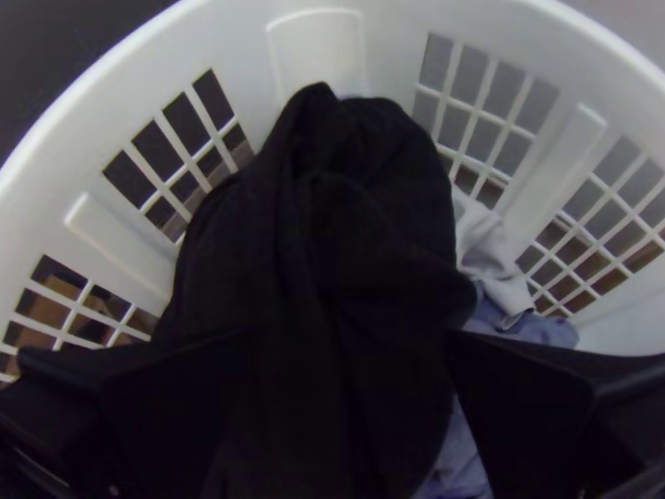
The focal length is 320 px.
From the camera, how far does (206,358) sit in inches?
2.95

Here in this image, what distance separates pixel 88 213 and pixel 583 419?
196mm

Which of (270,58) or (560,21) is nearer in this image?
(560,21)

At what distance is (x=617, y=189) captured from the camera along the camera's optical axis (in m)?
0.127

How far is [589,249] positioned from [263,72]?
241mm

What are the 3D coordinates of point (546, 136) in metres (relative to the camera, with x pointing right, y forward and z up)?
(0.120, 0.142, 0.065)

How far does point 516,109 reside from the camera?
0.468 ft

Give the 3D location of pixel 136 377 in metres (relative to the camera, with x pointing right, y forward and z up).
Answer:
(-0.038, 0.049, -0.024)

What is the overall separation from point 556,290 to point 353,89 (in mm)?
214

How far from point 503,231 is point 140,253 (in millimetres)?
240

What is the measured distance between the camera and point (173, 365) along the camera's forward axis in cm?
6.2

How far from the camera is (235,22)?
13.9 centimetres

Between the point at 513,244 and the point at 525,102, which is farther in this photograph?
the point at 513,244

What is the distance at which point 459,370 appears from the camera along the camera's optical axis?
0.309 feet

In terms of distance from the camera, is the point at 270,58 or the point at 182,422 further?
the point at 270,58

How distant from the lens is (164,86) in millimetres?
128

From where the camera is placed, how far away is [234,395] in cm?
8.9
